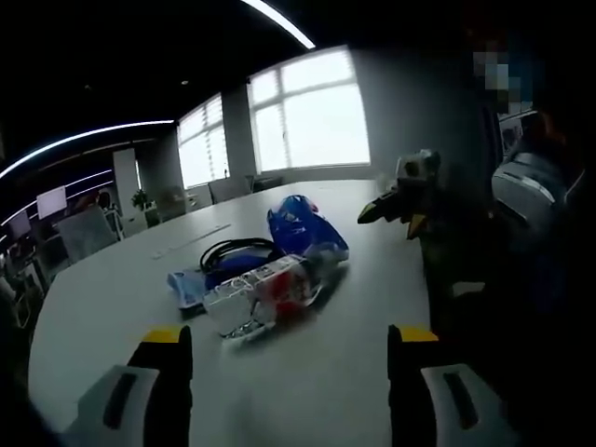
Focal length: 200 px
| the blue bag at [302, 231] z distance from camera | 30.1 centimeters |
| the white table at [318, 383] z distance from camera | 12.8 centimeters |
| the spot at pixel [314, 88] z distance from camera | 217.2 centimeters |
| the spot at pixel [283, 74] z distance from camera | 226.4 centimeters |
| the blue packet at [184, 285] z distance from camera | 25.5 centimeters |
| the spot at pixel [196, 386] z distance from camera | 12.3 centimeters |
